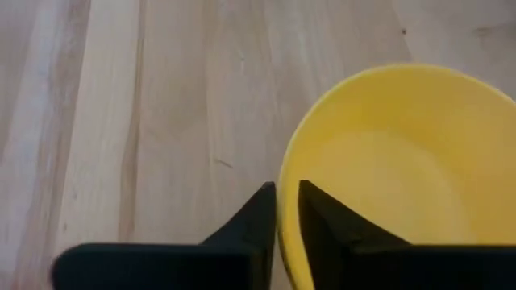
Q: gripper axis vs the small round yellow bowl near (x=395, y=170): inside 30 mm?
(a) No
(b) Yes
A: a
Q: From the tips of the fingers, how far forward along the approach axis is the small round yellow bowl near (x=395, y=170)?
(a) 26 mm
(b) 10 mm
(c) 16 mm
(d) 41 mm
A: a
